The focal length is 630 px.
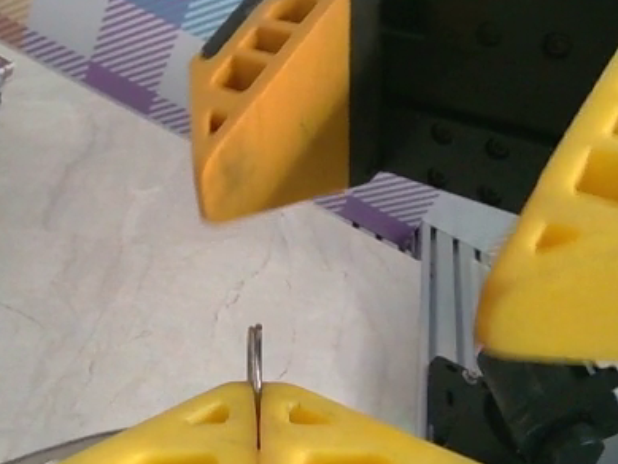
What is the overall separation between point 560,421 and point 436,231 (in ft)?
1.23

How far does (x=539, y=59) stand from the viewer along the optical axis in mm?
152

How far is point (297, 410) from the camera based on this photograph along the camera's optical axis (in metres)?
0.08

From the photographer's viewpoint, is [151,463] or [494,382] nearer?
[151,463]

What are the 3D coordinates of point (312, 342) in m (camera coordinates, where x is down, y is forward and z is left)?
(0.091, 0.531, -0.001)

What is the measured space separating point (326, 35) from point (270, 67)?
0.02 meters

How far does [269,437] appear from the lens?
2.97 inches

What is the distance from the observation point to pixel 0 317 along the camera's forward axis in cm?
40.7

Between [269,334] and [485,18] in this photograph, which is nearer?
[485,18]

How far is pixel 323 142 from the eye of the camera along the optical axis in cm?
15.8

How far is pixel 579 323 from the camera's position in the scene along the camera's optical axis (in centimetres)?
10.0

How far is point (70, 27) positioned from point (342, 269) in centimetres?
42.2

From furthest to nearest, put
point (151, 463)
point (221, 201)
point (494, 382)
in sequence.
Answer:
point (494, 382)
point (221, 201)
point (151, 463)

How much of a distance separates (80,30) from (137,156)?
8.34 inches

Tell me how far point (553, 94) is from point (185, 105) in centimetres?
62.3

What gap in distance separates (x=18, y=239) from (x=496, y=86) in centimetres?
40.3

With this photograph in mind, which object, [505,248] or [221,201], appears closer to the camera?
[505,248]

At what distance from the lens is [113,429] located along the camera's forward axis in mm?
393

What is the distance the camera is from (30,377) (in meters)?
0.39

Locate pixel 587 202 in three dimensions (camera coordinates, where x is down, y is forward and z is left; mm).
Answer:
(-5, 99, -42)

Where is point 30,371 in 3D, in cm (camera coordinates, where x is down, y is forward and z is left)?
(8.9, 39.1, 17.8)

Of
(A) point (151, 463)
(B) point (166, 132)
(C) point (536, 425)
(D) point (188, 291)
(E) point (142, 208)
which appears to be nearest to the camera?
(A) point (151, 463)

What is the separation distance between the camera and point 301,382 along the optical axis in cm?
49.5
